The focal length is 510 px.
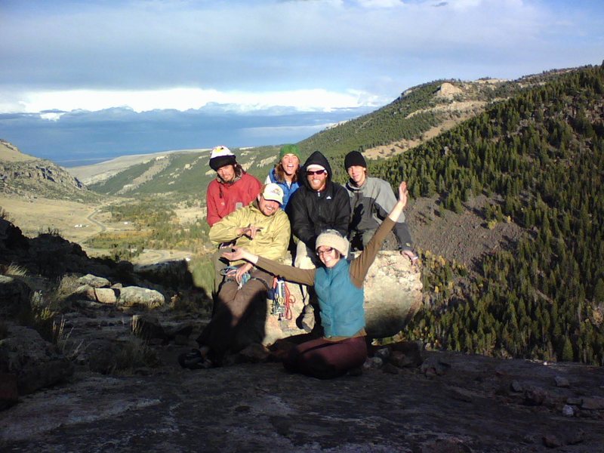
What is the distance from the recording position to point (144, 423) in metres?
3.92

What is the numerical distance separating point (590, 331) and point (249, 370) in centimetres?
1441

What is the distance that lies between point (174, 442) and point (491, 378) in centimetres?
464

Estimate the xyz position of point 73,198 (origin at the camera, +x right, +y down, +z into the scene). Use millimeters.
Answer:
(-35403, -4389, 79812)

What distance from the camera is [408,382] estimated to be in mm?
6145

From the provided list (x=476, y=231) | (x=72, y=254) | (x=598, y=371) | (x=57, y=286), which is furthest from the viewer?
(x=476, y=231)

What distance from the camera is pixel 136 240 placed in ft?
157

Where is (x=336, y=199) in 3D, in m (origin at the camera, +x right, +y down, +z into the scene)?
(0.48, -0.38, 7.27)

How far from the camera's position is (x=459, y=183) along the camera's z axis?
3130 centimetres

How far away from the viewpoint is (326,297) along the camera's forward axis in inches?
232

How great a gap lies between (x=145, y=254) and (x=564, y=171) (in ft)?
97.3

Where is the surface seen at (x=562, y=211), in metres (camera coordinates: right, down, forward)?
(12.79, -0.72, 25.33)

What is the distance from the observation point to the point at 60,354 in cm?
530

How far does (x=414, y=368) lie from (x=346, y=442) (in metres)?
3.43

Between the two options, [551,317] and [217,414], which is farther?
[551,317]

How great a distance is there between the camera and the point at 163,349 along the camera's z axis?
818 centimetres

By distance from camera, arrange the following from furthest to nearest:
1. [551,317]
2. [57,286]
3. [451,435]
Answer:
[551,317]
[57,286]
[451,435]

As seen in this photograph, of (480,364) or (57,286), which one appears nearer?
(480,364)

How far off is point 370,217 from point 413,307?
1536 millimetres

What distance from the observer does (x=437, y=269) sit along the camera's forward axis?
24578 mm

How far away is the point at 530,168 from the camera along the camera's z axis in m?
29.9

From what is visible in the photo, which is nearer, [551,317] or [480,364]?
[480,364]

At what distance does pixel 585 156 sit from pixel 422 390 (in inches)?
1103
